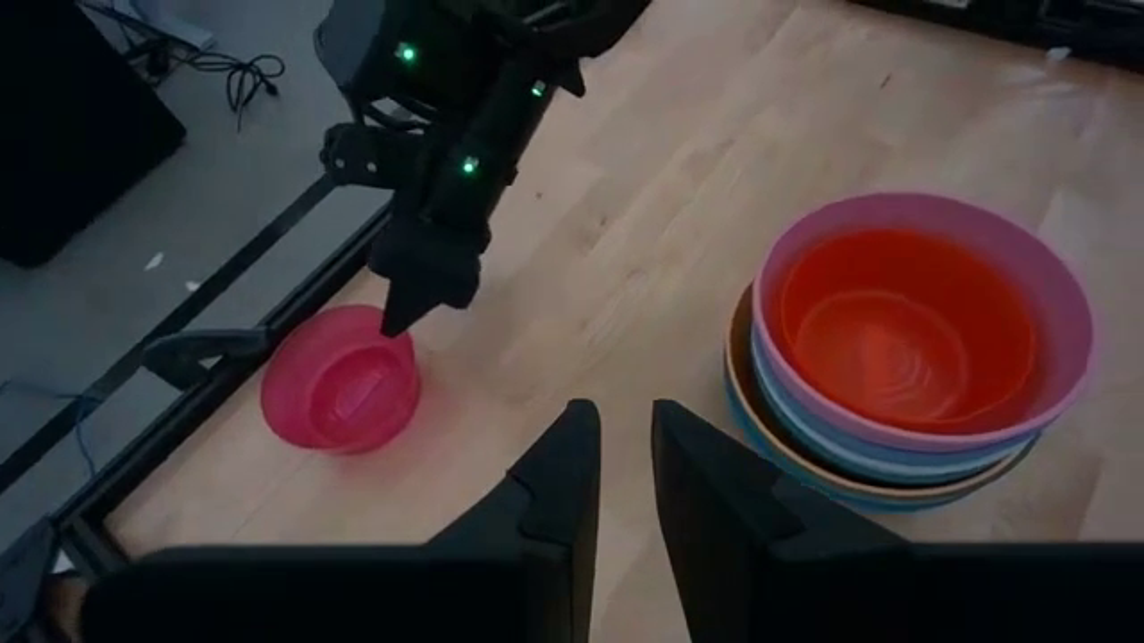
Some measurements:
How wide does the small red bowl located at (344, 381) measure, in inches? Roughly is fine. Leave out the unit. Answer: 5
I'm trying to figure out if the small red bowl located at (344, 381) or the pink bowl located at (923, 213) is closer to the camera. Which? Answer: pink bowl
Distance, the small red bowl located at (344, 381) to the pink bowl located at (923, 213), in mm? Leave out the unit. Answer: 427
